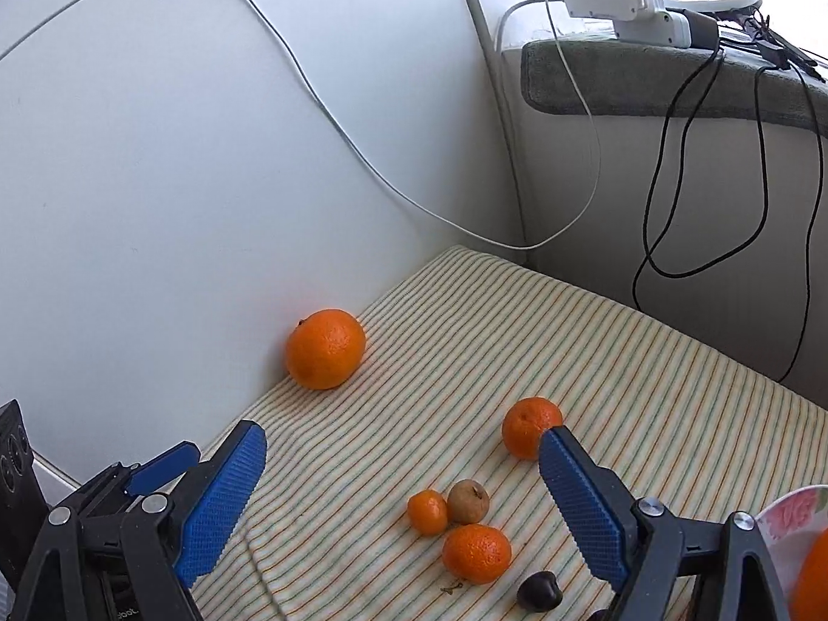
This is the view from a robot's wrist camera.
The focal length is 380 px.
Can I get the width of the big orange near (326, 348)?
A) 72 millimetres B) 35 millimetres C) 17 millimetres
A
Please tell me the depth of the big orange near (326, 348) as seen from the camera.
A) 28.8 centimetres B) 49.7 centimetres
A
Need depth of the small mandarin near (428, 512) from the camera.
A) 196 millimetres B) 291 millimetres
A
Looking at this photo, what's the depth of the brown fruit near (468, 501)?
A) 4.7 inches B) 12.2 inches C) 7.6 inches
C
